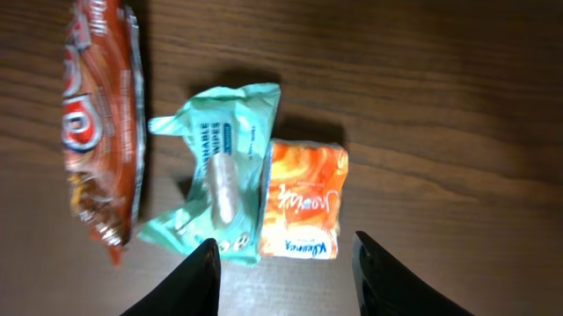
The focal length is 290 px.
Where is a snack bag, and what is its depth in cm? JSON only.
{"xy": [305, 168], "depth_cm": 17.3}
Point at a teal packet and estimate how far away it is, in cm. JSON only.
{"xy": [222, 122], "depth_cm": 16.1}
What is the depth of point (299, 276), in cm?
21.7
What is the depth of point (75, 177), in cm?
17.2
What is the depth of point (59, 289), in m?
0.219
